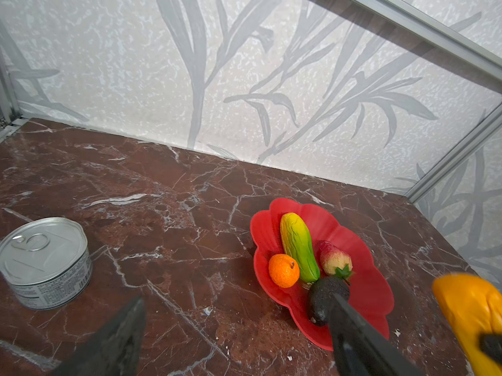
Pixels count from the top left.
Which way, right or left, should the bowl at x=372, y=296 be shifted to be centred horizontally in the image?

Left

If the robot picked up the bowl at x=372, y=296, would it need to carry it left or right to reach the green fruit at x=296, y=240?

Left

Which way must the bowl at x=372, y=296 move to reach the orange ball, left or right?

Left

